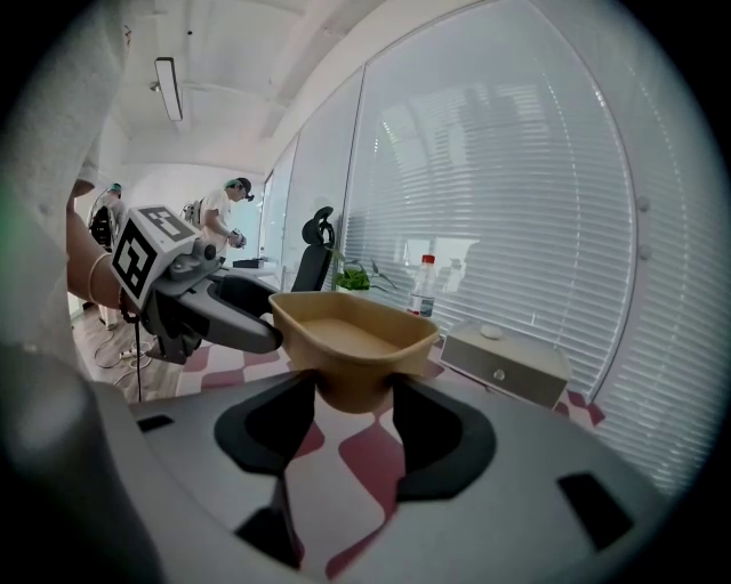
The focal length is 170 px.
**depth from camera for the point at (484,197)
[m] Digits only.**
0.395

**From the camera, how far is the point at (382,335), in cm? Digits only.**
15.6

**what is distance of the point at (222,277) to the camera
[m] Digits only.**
0.174

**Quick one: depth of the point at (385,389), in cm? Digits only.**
9.6

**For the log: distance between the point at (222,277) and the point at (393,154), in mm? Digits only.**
789

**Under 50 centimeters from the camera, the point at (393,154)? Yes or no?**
No

